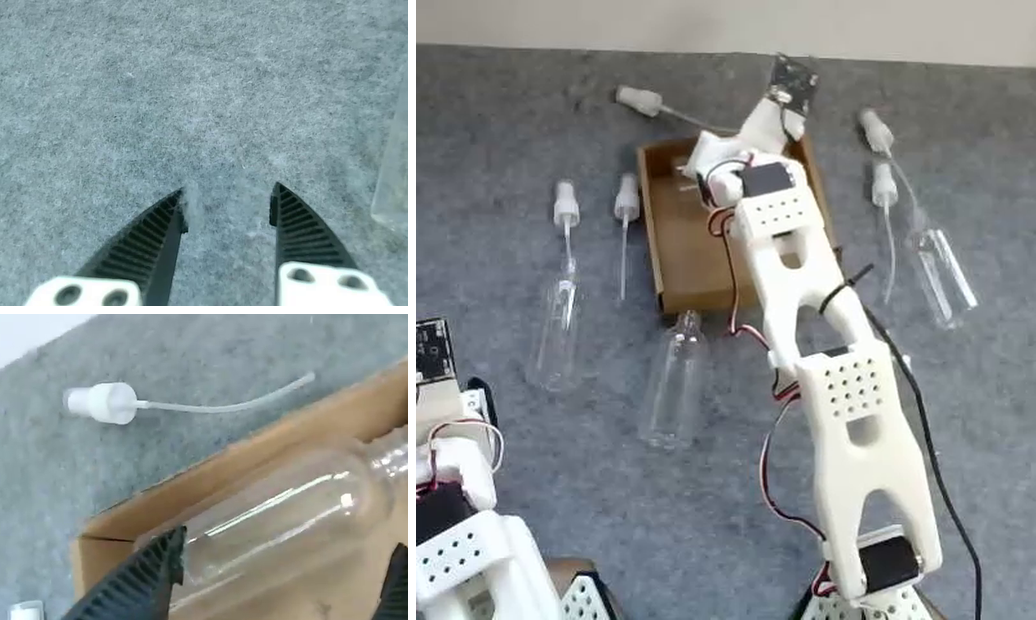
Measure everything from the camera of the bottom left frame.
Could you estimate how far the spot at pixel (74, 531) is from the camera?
20.4 centimeters.

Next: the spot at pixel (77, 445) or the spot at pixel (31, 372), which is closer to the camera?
The spot at pixel (77, 445).

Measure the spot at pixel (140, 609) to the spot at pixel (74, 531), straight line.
12.6 centimeters.

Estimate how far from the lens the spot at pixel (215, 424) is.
17.7 centimeters.

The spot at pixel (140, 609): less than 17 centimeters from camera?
Yes.

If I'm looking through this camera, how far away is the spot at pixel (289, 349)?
16.6 centimeters.

